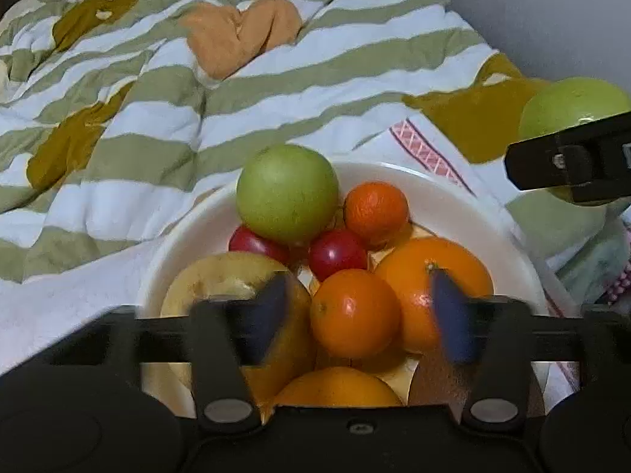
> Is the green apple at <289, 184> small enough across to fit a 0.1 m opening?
Yes.
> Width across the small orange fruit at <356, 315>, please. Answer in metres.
roughly 0.037 m
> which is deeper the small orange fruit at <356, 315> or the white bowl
The white bowl, I'd say.
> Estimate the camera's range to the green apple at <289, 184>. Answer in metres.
It's roughly 0.216 m from the lens.
